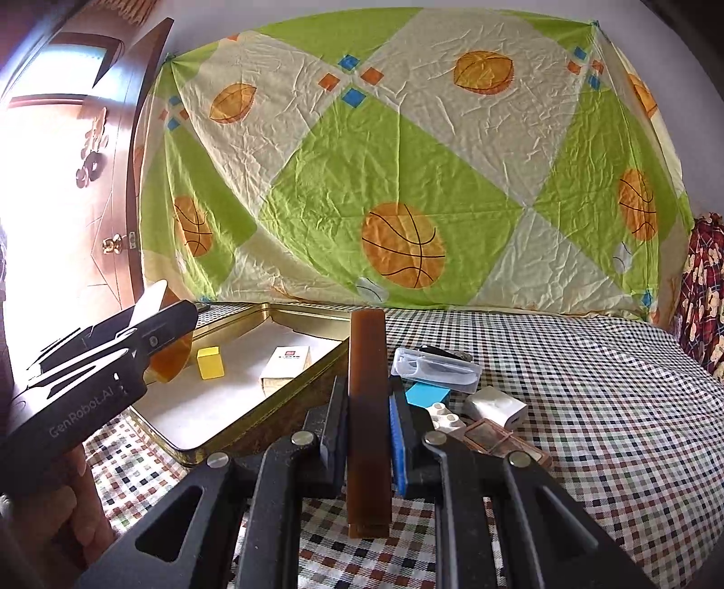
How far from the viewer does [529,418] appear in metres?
0.209

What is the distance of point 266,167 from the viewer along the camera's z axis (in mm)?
495

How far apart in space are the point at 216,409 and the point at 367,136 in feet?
1.624

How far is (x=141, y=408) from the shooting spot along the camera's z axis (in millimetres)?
202

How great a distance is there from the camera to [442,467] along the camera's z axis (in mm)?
66

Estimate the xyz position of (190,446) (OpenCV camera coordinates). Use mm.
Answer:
(-140, 107, 172)

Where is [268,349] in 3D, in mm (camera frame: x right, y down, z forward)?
(-131, 51, 359)

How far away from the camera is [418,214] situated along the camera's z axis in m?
0.469

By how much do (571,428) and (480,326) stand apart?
274 millimetres

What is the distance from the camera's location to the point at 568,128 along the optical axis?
347 millimetres

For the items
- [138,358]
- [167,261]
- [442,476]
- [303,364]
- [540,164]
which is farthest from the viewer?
[167,261]

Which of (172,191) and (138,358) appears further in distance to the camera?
(172,191)

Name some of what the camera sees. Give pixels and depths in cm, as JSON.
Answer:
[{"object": "gold tin", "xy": [290, 317], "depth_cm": 42.0}, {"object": "comb", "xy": [369, 408], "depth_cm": 10.1}, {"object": "backdrop sheet", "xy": [407, 159], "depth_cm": 44.3}, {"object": "yellow block", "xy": [211, 363], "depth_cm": 27.8}]

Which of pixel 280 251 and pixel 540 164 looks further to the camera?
pixel 280 251

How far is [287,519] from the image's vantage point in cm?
4.8

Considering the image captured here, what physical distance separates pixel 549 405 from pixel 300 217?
0.511 meters

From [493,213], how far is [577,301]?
248 mm

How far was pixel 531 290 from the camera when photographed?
18.18 inches
